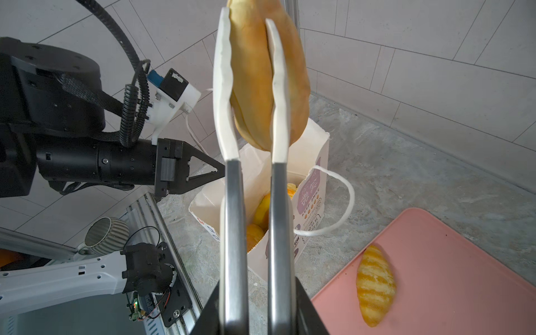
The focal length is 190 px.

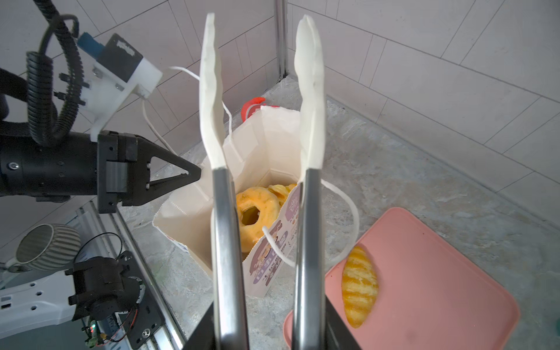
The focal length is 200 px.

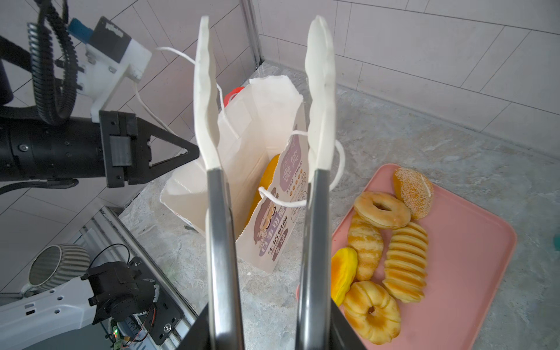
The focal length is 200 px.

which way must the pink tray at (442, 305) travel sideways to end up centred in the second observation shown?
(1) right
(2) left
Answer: 2
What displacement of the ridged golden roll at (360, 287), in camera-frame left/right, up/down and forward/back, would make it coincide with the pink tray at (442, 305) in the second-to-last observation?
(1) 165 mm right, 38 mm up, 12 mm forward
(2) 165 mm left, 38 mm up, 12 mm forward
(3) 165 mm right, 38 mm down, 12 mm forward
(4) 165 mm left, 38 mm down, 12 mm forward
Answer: 3
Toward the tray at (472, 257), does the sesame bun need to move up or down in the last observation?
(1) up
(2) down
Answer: 2
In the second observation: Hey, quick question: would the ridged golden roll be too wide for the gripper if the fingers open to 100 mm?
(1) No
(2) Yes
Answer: 1
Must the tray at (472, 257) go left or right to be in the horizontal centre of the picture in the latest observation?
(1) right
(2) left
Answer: 2
